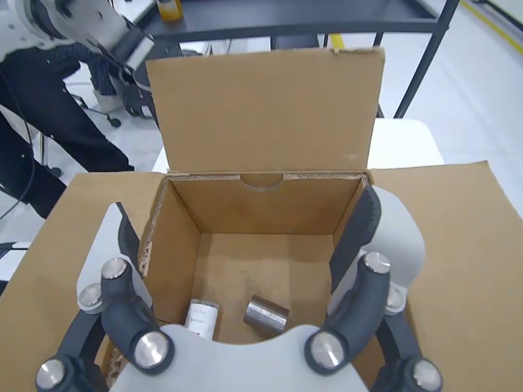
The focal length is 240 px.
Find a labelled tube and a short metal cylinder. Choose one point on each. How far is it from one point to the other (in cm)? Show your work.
Labelled tube: at (203, 317), depth ≈ 29.1 cm
Short metal cylinder: at (264, 317), depth ≈ 28.1 cm
Offset in the image plane ≈ 7.6 cm
Depth offset = 29.1 - 28.1 = 1.0 cm
Distance = √(offset in the image plane² + depth offset²) = √(7.6² + 1.0²) = 7.7 cm
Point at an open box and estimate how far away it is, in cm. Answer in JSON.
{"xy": [262, 117], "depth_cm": 22.7}
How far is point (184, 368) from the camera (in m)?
0.052
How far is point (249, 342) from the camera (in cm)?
29.5
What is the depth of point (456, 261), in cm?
18.0
